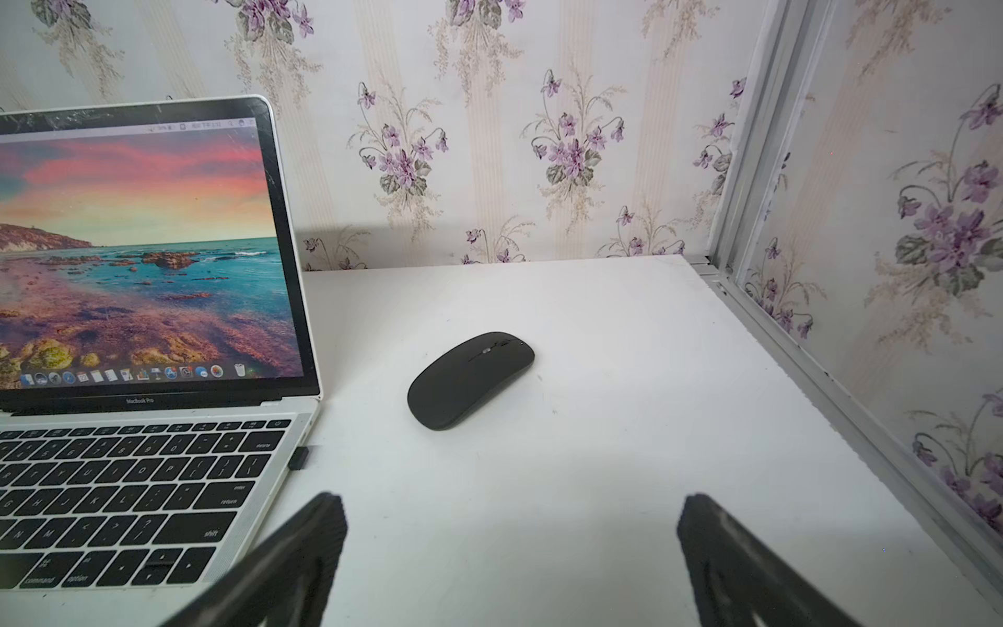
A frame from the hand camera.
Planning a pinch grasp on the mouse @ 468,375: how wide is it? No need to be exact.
About 0.05 meters.
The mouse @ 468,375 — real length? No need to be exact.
About 0.11 meters.
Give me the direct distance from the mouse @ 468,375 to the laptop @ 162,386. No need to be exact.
About 0.25 meters.
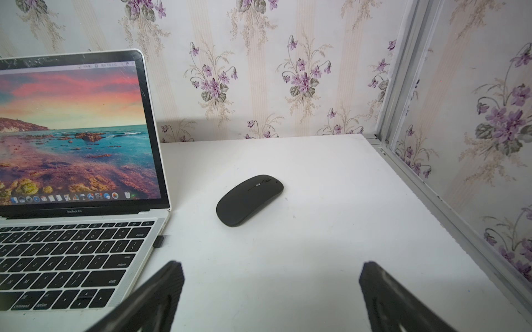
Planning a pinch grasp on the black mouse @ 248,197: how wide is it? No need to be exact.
About 0.05 meters.
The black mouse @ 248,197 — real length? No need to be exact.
About 0.11 meters.
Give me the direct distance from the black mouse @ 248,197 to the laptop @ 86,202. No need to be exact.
About 0.25 meters.
